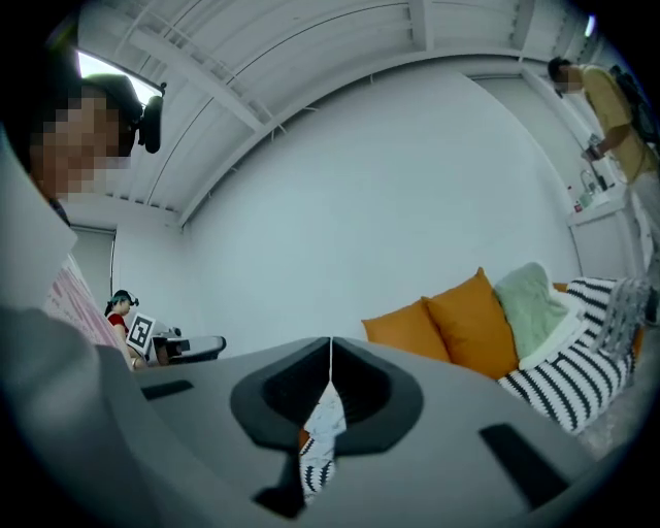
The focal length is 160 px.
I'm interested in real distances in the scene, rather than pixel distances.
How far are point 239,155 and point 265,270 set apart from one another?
121.1 centimetres

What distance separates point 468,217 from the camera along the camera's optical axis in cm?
69.1

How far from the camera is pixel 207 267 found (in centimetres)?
148.4

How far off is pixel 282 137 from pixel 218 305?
5.865ft

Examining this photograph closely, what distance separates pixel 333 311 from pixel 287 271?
0.431 m

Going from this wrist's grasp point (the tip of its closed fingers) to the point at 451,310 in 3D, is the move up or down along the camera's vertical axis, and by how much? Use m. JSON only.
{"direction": "down", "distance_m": 0.173}

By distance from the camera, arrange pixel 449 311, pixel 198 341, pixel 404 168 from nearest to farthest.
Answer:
pixel 198 341, pixel 449 311, pixel 404 168

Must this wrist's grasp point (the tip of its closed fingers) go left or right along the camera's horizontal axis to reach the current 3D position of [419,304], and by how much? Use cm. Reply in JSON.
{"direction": "right", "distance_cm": 44.1}

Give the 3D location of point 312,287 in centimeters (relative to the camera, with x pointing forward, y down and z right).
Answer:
(100.2, 18.5, -13.0)

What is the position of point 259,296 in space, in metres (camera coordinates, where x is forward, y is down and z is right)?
(1.163, 0.301, -0.587)

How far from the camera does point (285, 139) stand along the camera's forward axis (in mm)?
1216

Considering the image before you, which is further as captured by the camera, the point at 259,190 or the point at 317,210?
the point at 259,190

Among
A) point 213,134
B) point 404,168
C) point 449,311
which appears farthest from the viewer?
point 213,134

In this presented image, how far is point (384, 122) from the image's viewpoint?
90.1 cm

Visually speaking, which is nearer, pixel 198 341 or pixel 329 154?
pixel 198 341

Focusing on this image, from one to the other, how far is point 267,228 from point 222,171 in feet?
3.157

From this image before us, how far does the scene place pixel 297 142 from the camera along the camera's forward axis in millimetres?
1160

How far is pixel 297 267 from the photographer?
105.7 centimetres

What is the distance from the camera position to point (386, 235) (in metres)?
0.865

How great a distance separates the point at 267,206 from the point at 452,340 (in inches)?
58.17

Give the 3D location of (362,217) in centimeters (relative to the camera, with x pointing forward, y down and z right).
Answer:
(92.3, -25.4, 17.9)

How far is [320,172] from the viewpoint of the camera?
105.7 centimetres

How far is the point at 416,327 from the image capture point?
25.82 inches

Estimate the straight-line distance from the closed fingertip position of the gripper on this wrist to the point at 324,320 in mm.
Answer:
913

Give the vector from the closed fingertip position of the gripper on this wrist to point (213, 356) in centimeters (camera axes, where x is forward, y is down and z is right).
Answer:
(10.9, 12.4, -20.8)

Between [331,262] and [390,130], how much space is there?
1.018 metres

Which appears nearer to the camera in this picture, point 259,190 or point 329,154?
point 329,154
